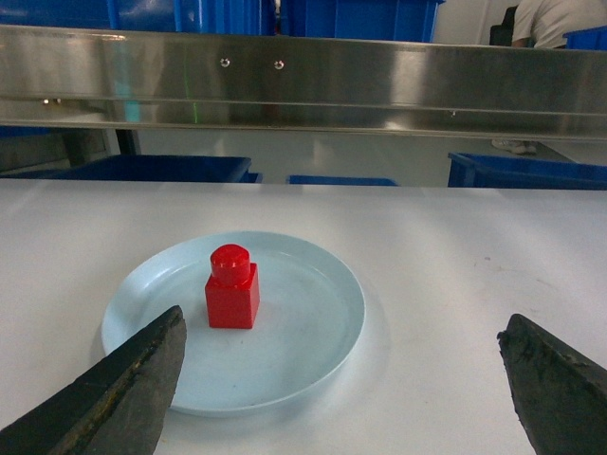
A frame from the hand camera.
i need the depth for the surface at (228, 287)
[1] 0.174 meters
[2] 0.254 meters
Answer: [2]
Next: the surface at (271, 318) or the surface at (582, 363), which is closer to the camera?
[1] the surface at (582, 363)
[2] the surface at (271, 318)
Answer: [1]
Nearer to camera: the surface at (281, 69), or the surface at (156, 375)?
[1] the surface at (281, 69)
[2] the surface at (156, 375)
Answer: [2]
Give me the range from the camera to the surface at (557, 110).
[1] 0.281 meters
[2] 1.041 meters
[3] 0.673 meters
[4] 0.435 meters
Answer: [4]
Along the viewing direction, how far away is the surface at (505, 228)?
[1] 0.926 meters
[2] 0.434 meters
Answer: [2]
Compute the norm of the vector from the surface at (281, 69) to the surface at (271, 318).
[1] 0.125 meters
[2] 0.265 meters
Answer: [2]
